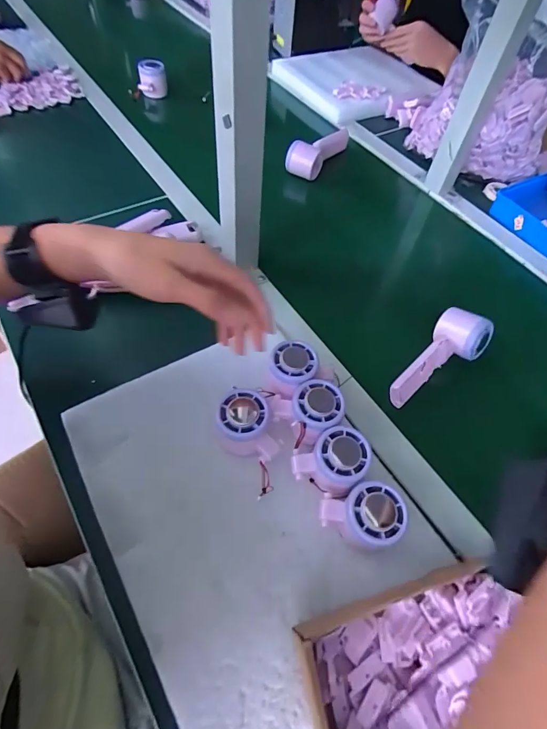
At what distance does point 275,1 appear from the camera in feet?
3.14

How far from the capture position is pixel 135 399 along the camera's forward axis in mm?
451

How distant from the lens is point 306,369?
0.42 m

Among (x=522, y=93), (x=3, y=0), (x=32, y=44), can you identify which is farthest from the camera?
(x=3, y=0)

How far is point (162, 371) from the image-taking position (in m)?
0.47

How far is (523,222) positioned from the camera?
66.0 cm

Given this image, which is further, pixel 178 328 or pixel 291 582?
pixel 178 328

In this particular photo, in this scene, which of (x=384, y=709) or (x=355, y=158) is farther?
(x=355, y=158)

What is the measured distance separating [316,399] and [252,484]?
0.11 m

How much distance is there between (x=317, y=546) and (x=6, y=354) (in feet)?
2.64

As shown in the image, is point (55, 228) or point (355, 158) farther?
point (355, 158)

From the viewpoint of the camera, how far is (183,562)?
1.213ft

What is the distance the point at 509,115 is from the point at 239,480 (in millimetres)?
723

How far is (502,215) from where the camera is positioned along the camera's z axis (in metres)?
0.68

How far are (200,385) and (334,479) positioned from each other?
0.19 metres

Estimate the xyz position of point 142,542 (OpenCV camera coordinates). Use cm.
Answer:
(-12.4, 16.8, 37.2)

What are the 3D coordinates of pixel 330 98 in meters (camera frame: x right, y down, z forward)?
(0.134, -0.621, 0.879)

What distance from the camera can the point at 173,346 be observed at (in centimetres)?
55.3

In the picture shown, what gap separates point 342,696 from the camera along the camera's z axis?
0.31 metres

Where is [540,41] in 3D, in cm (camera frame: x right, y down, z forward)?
(39.6, -47.9, 54.7)

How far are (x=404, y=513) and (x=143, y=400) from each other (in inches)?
11.92

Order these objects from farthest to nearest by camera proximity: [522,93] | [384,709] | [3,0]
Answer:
[3,0] > [522,93] > [384,709]

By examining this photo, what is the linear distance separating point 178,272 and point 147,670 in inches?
12.88
